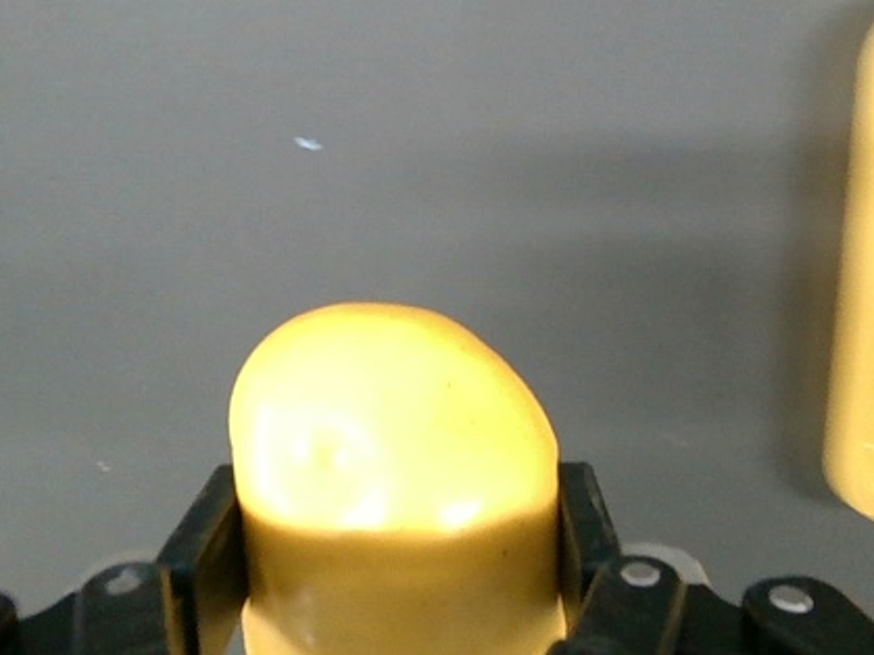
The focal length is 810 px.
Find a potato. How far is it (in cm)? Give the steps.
Position in the image: (391, 432)
Edge pixels: (243, 525), (558, 504)
Apparent size = √((558 - 243)² + (525 - 504)²) = 316 px
Real size ≈ 5.5 cm
Distance from the camera = focal length · real size / apparent size = 810 · 5.5 / 316 = 14.1 cm
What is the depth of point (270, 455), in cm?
13.7
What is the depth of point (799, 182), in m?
0.38
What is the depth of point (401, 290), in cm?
40.1
